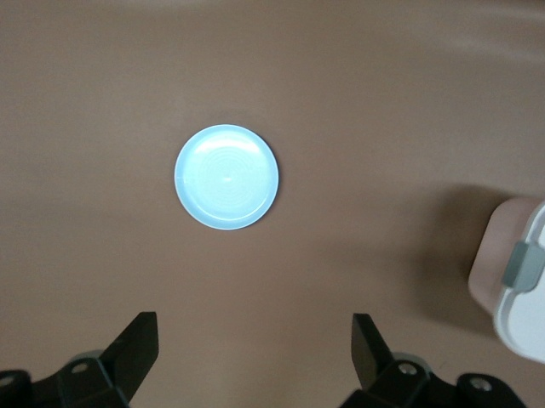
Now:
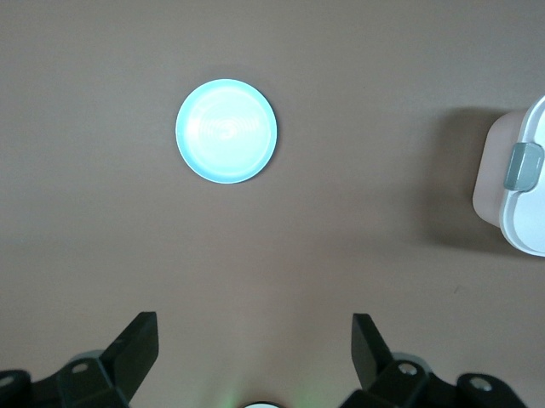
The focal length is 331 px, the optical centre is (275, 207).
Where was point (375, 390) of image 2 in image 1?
on the gripper
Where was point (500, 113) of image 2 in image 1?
[506, 196]
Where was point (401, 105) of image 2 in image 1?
[407, 174]
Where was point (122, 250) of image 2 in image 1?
[104, 279]
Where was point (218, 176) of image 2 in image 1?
[213, 220]
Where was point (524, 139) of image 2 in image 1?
[527, 239]
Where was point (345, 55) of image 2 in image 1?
[356, 117]
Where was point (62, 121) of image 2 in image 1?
[62, 143]
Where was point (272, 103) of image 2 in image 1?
[276, 154]
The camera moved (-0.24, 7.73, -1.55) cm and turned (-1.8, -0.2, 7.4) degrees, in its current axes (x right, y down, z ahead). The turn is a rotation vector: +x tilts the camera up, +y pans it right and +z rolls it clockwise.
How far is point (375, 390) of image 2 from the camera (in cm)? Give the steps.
In image 1: it moves with the camera, so can't triangulate
Depth ≈ 9.1 cm
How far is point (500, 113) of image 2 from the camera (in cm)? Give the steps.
In image 1: (506, 196)
Lens distortion: small
Corrected for the turn = (506, 196) rotated by (1.8, 0.2, -7.4) degrees = (504, 156)
Shift in y = 156 - 113 = 43 px
Pixels from centre = 156 - 207 = -51 px
Depth = (focal length * move down - pixels from centre * move ahead) / shift = (331 * 7.73 - (-51) * (-1.55)) / 43 = (2558.63 - 79.05) / 43 = 2479.58 / 43 = 57.7 cm
